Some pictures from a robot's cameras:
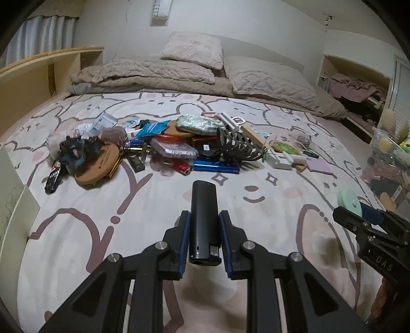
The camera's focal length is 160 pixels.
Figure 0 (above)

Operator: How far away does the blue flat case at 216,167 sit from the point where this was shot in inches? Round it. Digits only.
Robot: 11
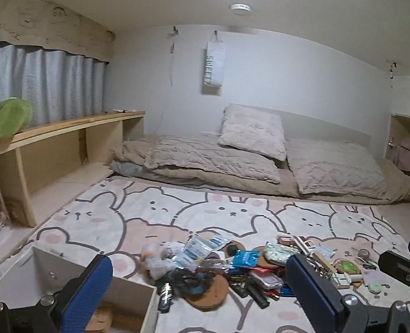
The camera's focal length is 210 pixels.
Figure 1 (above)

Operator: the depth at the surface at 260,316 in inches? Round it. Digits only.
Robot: 13
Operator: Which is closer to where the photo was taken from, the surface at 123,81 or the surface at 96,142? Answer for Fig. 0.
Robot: surface at 96,142
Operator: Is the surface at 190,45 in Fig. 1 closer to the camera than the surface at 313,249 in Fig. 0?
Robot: no
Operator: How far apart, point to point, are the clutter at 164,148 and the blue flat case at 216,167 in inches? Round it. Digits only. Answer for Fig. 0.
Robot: 4
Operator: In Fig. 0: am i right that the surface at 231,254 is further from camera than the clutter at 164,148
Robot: no
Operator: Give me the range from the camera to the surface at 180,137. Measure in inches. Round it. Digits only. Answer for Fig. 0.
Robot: 12
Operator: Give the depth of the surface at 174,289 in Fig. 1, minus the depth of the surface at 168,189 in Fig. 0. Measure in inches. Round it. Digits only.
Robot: 6
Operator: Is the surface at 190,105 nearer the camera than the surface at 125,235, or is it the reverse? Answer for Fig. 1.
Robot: surface at 125,235
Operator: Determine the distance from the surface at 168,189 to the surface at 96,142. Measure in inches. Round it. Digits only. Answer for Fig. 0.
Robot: 6
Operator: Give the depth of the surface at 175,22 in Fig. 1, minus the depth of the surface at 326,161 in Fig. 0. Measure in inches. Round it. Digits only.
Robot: 30
